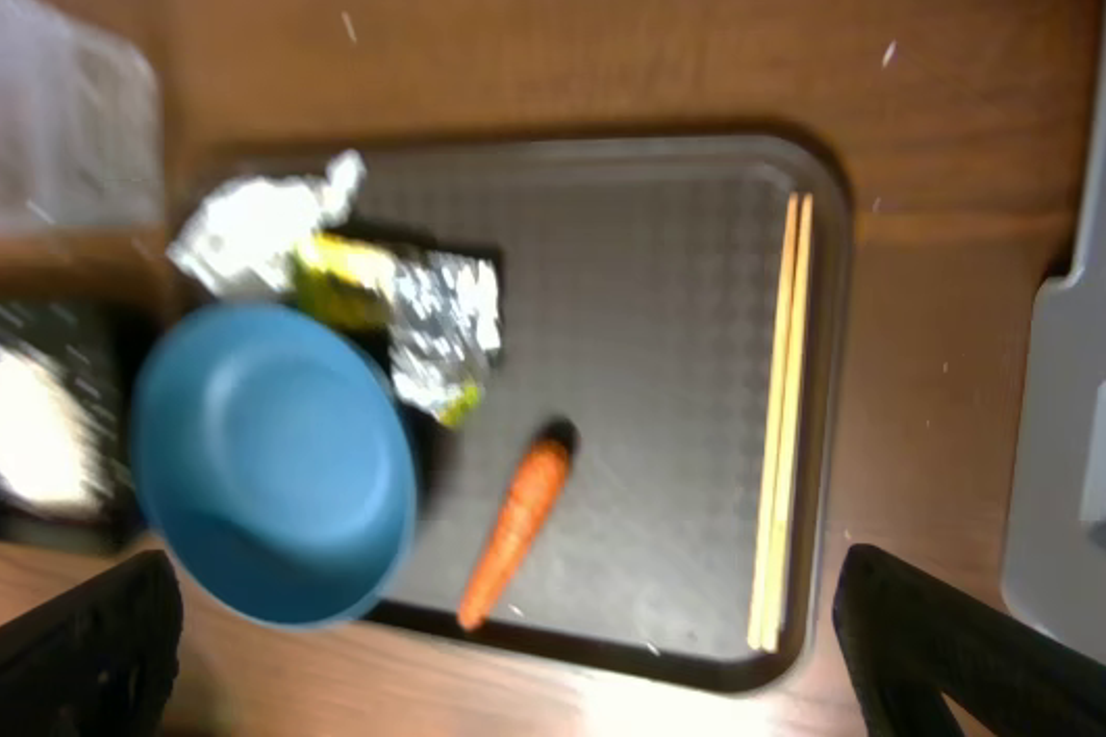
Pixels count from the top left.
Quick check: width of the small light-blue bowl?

Roughly 18.4 centimeters

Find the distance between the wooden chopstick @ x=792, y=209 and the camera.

Roughly 33.4 centimeters

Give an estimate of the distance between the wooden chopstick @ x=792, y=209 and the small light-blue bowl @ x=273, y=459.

Roughly 35.5 centimeters

